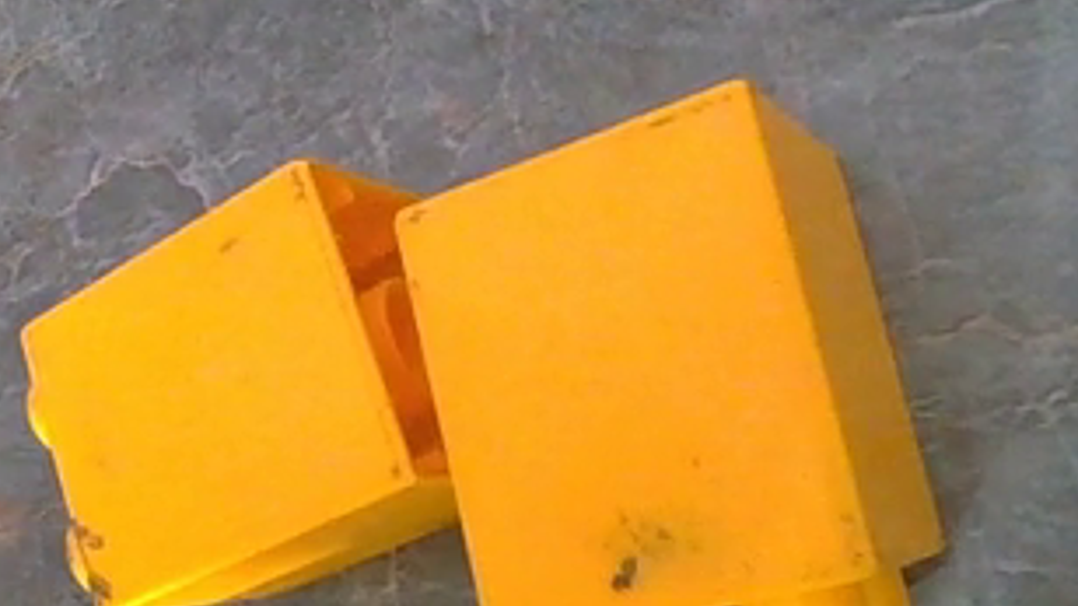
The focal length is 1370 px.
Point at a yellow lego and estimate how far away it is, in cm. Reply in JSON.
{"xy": [673, 418], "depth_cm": 10.4}
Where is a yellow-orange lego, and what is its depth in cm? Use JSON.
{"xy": [232, 415], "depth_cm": 12.6}
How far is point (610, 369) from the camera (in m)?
0.107
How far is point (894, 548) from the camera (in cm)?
10.4
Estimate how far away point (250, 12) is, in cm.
16.6
